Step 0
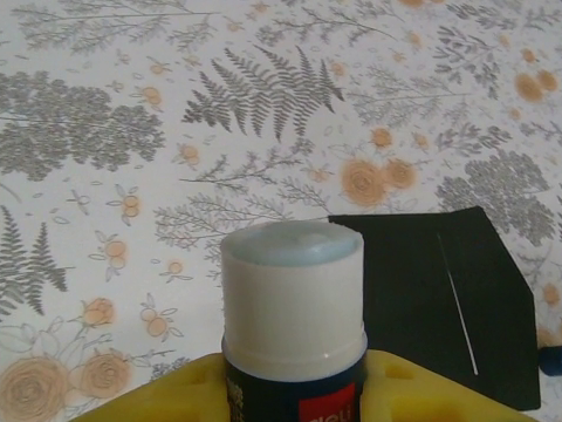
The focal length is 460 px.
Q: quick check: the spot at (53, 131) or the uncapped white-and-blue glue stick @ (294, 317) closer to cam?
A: the uncapped white-and-blue glue stick @ (294, 317)
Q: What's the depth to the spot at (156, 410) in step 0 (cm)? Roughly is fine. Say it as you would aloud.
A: seven centimetres
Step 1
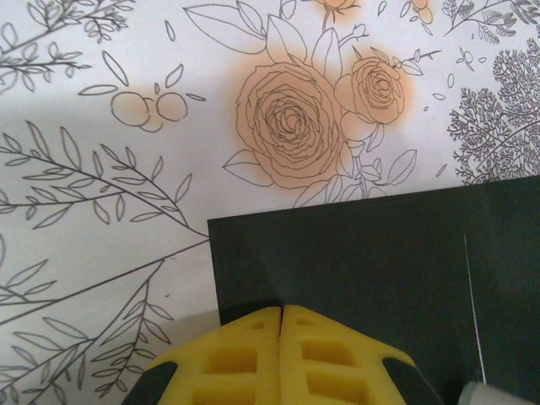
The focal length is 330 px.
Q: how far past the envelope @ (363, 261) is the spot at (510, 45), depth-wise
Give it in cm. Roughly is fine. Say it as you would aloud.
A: six centimetres
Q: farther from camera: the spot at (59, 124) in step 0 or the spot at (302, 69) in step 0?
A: the spot at (302, 69) in step 0
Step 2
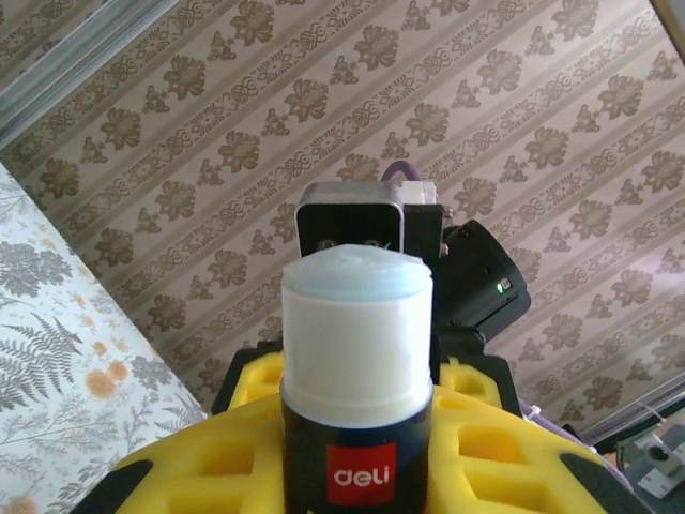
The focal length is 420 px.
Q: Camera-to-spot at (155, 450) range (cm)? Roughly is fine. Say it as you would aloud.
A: seven centimetres
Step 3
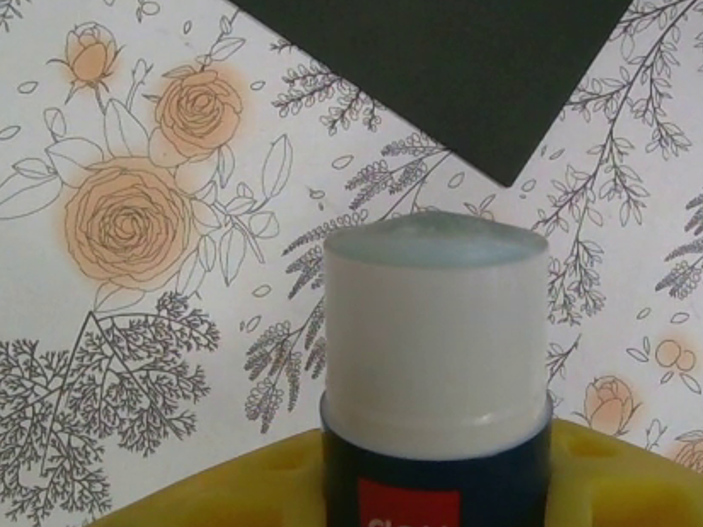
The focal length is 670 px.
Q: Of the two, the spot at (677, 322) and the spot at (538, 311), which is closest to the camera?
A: the spot at (538, 311)
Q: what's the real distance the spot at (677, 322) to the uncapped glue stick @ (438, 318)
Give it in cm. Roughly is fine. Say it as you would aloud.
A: eighteen centimetres
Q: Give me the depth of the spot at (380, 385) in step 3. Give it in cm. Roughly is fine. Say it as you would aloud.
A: six centimetres
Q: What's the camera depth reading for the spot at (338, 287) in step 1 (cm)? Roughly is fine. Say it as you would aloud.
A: eleven centimetres
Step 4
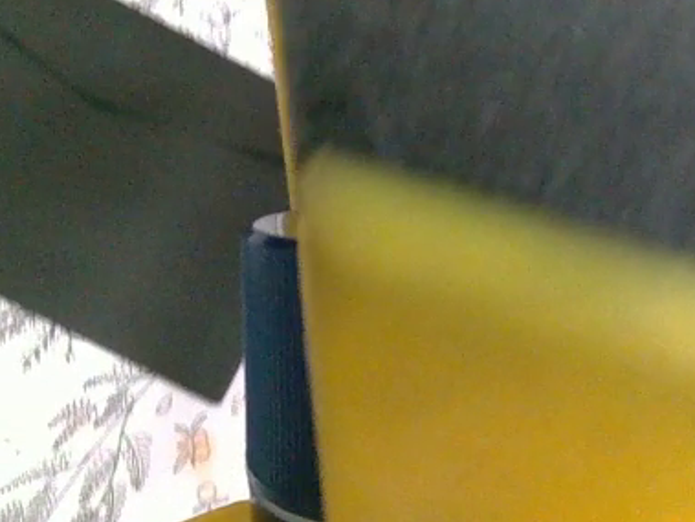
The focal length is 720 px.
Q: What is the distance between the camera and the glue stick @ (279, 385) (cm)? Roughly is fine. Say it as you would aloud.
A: six centimetres
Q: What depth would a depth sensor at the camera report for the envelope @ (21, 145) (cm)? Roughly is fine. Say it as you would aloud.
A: twenty-four centimetres
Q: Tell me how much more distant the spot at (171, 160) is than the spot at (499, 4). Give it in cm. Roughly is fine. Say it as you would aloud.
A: twenty-three centimetres
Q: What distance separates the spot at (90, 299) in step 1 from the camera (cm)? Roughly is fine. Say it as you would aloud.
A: eight centimetres
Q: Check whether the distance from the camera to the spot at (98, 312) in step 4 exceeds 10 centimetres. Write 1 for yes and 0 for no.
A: 1
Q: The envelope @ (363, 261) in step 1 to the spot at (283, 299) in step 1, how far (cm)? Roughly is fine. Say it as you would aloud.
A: three centimetres
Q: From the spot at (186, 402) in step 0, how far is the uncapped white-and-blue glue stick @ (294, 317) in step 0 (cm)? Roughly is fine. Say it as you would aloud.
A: two centimetres
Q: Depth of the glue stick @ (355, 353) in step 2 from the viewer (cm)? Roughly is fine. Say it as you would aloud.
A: six centimetres
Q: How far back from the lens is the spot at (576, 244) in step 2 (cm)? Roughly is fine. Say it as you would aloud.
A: seventy centimetres
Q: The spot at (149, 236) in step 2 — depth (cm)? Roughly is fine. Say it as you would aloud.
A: seventy centimetres
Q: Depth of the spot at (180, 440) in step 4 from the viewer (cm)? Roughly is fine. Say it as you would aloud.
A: twenty-two centimetres
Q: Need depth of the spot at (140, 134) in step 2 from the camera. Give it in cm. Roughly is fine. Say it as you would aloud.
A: sixty-seven centimetres
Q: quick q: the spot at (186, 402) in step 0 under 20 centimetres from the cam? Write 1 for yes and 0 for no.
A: 1
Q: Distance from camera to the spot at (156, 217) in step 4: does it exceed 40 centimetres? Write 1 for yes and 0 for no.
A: 0
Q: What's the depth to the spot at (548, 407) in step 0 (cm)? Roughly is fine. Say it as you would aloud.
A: thirty-eight centimetres
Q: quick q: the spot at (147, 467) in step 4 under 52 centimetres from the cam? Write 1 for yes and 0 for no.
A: 1
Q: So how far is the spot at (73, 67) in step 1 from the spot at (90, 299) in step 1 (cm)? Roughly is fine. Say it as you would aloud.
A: six centimetres
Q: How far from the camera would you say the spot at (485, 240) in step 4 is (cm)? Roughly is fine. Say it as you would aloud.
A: three centimetres
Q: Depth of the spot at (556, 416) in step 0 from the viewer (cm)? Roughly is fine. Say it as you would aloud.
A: thirty-eight centimetres
